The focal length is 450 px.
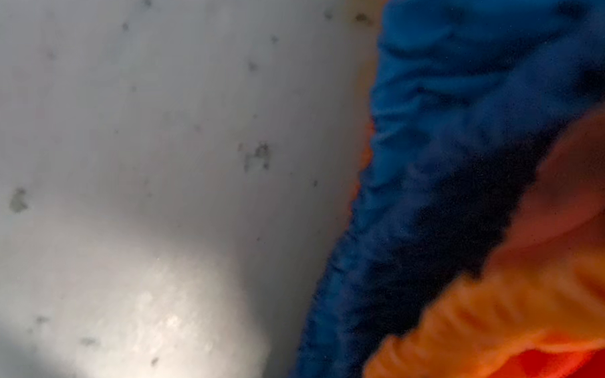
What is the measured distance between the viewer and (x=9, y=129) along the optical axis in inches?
2.24

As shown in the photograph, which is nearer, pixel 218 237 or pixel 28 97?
pixel 28 97

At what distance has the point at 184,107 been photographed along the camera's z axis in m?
0.067

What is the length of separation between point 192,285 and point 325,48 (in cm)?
4.6

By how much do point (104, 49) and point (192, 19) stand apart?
0.013 metres

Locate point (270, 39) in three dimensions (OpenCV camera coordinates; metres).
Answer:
(-0.005, -0.021, 0.069)

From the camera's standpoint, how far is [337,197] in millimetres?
89

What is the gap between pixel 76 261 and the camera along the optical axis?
0.226 feet

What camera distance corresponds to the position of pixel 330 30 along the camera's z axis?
0.238 feet

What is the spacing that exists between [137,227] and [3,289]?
2.2cm

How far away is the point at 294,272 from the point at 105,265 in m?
0.037

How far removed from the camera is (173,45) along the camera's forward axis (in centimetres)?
6.2

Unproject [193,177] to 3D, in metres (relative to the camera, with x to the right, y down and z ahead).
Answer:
(-0.018, -0.002, 0.073)

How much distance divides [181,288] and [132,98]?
3.4 cm

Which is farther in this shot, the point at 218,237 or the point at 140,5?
the point at 218,237

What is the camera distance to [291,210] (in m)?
0.085

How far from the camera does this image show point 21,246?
0.209 feet

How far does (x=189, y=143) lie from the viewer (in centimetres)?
7.0

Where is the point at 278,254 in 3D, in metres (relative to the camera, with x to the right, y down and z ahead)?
(-0.005, 0.012, 0.088)
